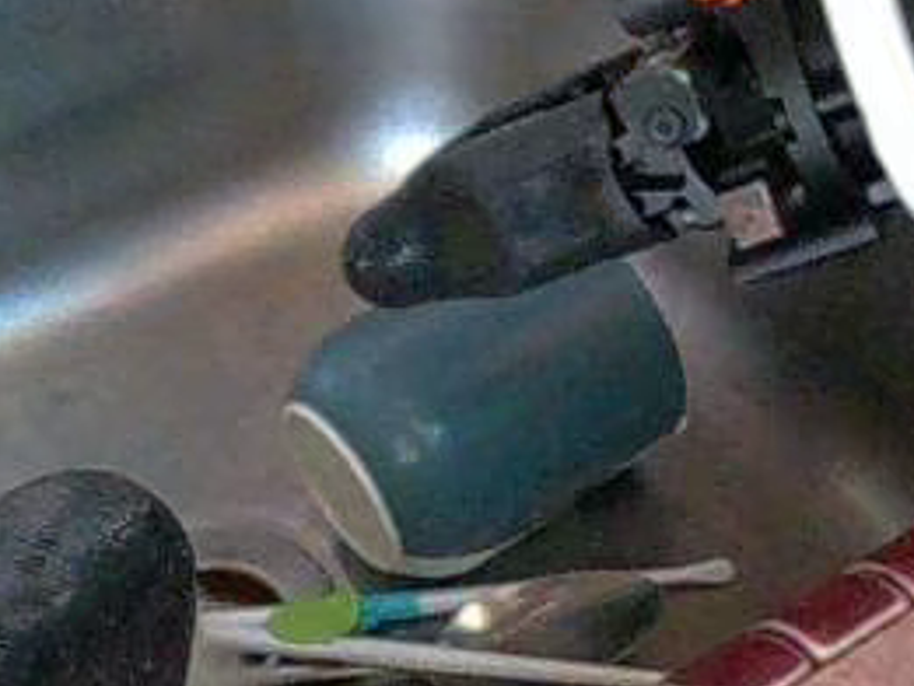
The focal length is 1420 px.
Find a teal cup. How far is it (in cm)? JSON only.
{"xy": [488, 414], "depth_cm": 36.9}
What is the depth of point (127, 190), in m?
0.463
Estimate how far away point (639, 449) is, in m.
0.398
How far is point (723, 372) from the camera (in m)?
0.433
